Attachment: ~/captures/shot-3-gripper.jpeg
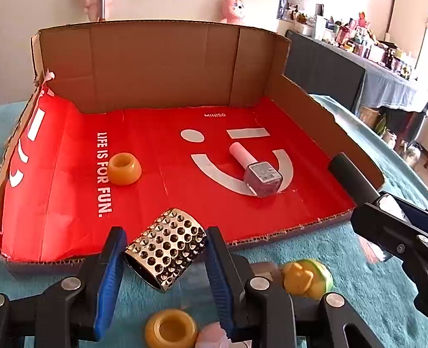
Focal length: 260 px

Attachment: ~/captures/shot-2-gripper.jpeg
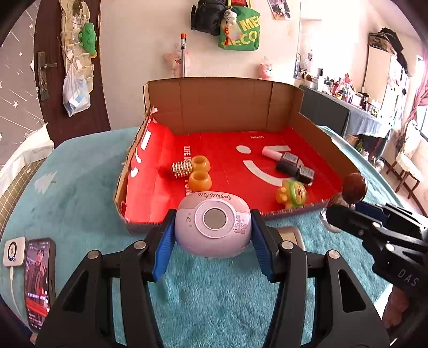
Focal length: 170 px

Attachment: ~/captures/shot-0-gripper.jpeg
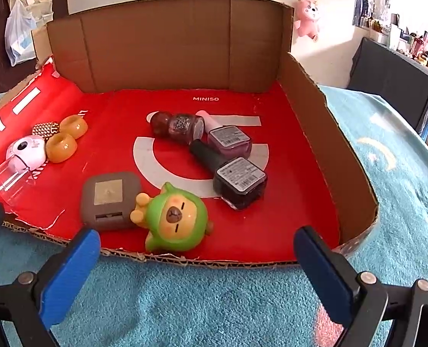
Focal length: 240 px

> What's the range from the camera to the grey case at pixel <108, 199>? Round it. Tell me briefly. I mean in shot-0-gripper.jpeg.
Maybe 6 inches.
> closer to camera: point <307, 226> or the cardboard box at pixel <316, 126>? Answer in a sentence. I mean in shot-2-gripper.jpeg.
The nearer one is point <307, 226>.
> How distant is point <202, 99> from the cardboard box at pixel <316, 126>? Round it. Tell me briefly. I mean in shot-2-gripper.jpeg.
About 10 inches, straight-line.
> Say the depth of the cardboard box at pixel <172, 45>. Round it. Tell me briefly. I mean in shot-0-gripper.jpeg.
11 inches, roughly.
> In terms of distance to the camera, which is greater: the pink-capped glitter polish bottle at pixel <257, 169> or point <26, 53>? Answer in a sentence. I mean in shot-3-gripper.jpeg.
Point <26, 53> is further.
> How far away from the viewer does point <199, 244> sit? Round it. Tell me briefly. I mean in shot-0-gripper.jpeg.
Maybe 6 inches.
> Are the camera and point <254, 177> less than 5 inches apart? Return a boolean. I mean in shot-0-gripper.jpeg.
false
